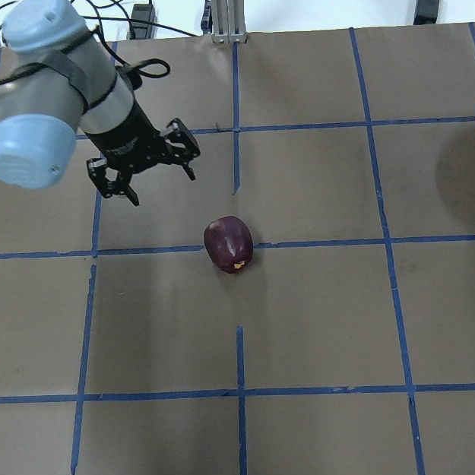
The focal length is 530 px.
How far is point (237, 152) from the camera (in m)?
0.958
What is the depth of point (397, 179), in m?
0.917
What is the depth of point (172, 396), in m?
0.790
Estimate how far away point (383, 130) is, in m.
0.960
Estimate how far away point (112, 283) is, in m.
0.869
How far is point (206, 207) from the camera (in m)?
0.913
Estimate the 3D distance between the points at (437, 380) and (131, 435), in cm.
45.2
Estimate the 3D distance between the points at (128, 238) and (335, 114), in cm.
44.3
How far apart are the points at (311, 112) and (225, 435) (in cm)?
59.1
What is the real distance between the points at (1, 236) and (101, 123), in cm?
40.3
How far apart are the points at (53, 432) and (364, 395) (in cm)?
45.7
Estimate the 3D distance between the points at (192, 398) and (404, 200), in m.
0.482
